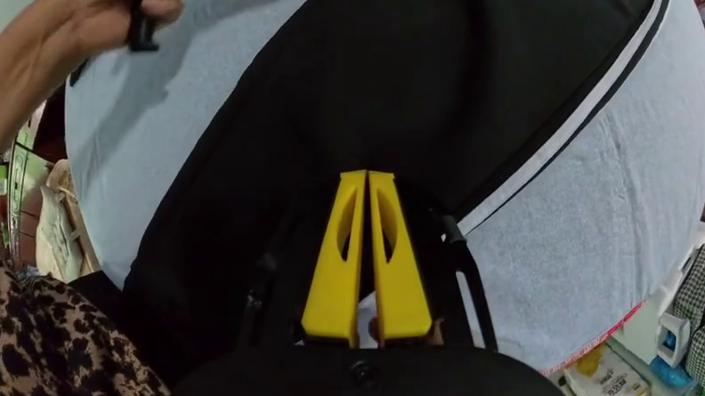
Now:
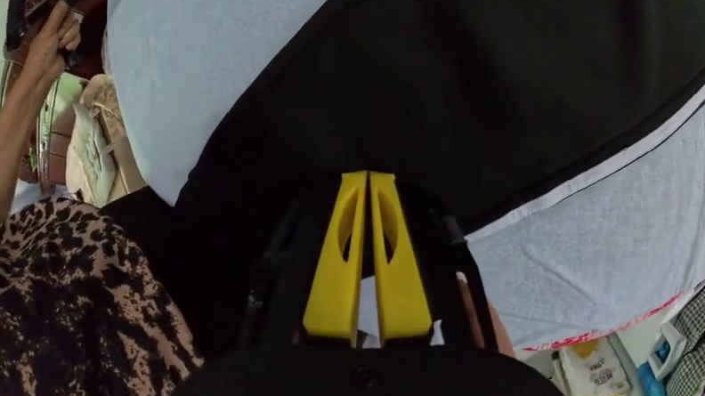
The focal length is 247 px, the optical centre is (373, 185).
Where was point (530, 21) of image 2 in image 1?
[371, 98]
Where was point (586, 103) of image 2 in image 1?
[442, 158]
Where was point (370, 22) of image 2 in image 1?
[243, 130]
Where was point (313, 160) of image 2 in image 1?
[218, 250]
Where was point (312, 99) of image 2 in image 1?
[210, 199]
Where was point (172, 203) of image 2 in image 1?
[125, 289]
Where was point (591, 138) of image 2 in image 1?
[457, 189]
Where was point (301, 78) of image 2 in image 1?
[200, 182]
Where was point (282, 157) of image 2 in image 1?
[196, 248]
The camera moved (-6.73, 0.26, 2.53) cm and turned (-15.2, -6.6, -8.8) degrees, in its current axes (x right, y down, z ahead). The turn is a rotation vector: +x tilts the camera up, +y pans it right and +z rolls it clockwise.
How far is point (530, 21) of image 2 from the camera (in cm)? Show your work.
Same point in image 1: (371, 98)
Lens distortion: too large to triangulate
Estimated depth: about 11.3 cm
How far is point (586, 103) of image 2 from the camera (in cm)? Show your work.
Same point in image 1: (442, 158)
Lens distortion: too large to triangulate
Estimated depth: about 11.8 cm
